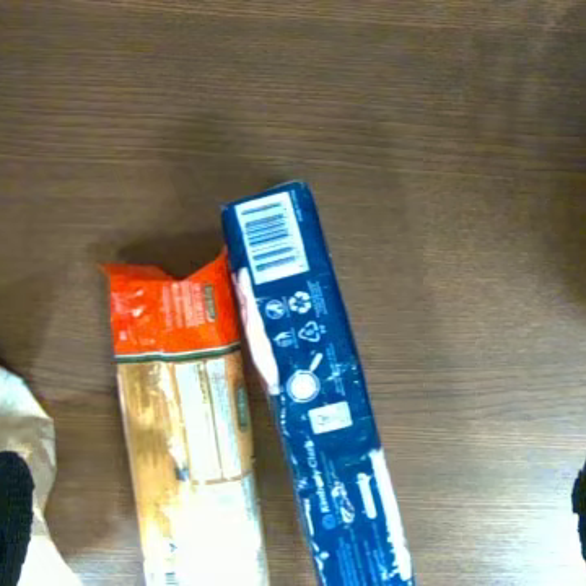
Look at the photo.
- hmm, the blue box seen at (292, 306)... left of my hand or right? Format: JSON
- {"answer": "left"}
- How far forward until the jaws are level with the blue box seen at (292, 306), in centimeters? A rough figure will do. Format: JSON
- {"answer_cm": 19}
